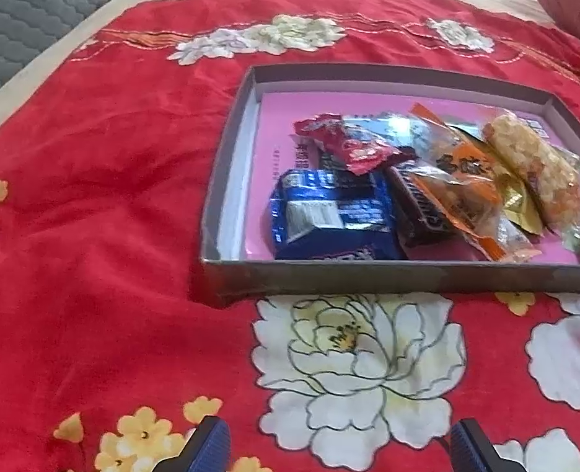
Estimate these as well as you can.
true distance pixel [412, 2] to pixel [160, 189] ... 52 centimeters
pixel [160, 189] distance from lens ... 26 centimeters
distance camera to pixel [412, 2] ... 52 centimeters
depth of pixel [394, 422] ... 15 centimeters
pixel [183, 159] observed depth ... 28 centimeters
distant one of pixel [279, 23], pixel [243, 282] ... pixel [279, 23]
